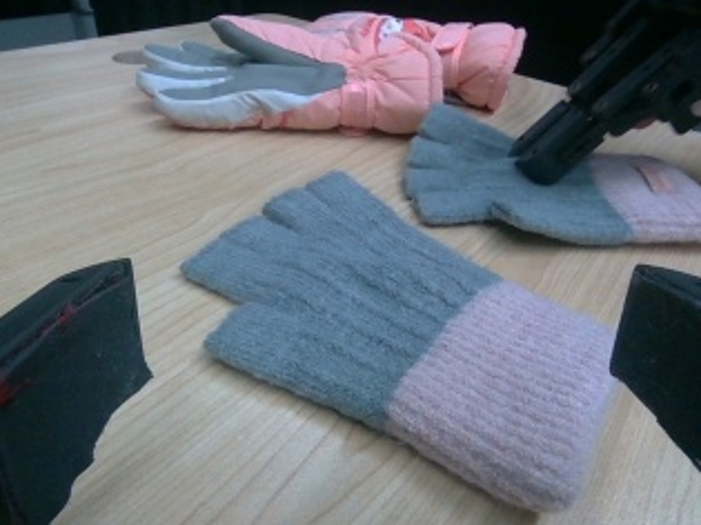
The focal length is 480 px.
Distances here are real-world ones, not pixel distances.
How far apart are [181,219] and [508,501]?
0.18 meters

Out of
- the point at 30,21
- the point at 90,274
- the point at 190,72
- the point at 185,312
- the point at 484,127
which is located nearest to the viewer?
the point at 90,274

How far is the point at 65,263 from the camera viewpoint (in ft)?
0.64

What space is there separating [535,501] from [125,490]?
4.17 inches

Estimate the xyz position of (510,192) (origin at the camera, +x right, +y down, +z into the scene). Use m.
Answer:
(0.084, -0.037, 0.257)

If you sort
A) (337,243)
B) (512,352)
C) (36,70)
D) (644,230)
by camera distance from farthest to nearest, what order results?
(36,70) → (644,230) → (337,243) → (512,352)

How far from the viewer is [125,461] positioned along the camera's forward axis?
13.2cm

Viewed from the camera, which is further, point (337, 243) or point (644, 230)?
point (644, 230)

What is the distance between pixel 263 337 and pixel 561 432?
94 mm

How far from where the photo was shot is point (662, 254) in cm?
24.1

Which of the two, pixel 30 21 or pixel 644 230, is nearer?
pixel 644 230

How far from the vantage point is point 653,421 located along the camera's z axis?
0.523ft

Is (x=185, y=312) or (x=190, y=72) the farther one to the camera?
(x=190, y=72)

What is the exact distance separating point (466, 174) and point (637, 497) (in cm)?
17.9

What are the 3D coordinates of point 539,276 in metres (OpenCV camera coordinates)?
(0.084, 0.006, 0.218)

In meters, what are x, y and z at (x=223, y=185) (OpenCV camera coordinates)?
(-0.069, -0.041, 0.258)

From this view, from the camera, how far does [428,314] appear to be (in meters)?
0.17

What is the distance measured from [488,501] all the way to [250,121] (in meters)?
0.26

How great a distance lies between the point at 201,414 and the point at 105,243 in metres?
0.10

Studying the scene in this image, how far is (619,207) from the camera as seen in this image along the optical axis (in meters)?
0.25

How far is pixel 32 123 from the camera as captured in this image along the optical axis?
0.30 m

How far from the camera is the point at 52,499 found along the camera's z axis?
0.214ft

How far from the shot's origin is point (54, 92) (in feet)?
1.15
